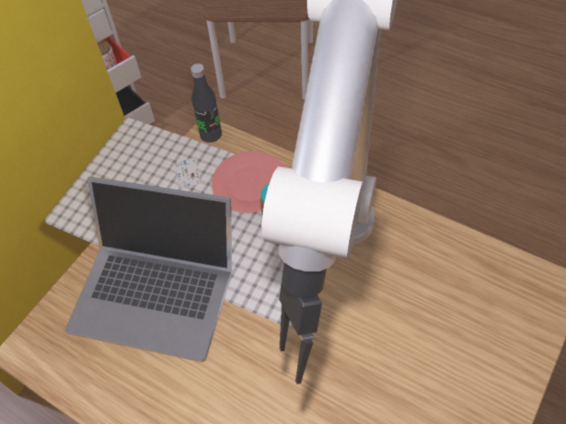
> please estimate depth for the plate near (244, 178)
approximately 1.52 m
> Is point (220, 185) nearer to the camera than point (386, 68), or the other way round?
point (220, 185)
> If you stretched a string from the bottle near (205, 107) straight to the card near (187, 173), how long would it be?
approximately 0.18 m
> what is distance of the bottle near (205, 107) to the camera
approximately 1.49 m
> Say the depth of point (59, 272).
approximately 1.97 m
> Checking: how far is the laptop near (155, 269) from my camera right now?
approximately 1.37 m
